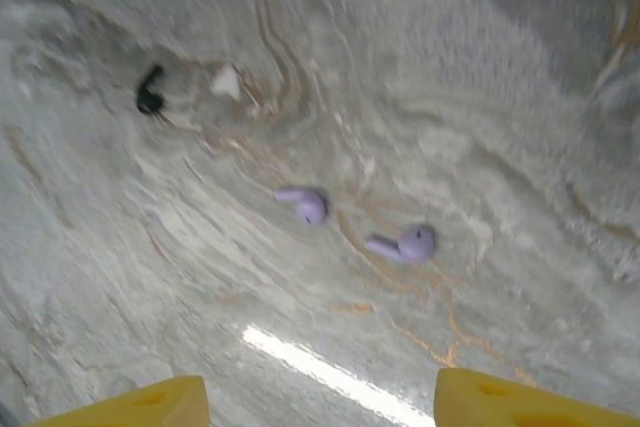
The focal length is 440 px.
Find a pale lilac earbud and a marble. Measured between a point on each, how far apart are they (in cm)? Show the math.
Pale lilac earbud: pixel (416, 246), depth ≈ 20.4 cm
Marble: pixel (480, 96), depth ≈ 19.9 cm
Gap in the image plane ≈ 7.3 cm
Depth gap = 20.4 − 19.9 = 0.5 cm
Distance = √(gap in the image plane² + depth gap²) = √(7.3² + 0.5²) = 7.3 cm
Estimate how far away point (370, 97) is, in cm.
22.2
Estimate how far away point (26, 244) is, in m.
0.349
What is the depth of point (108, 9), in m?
0.309
